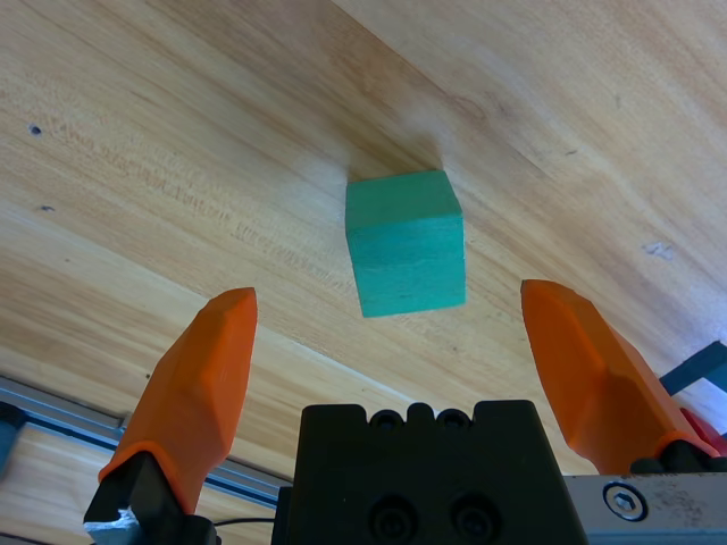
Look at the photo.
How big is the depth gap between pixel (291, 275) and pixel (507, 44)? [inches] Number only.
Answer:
2.2
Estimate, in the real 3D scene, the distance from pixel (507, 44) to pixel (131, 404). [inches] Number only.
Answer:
10.5
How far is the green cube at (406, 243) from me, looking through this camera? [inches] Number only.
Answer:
6.1
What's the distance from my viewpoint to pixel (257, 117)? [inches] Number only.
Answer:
6.7
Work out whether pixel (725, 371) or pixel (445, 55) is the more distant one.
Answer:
pixel (725, 371)
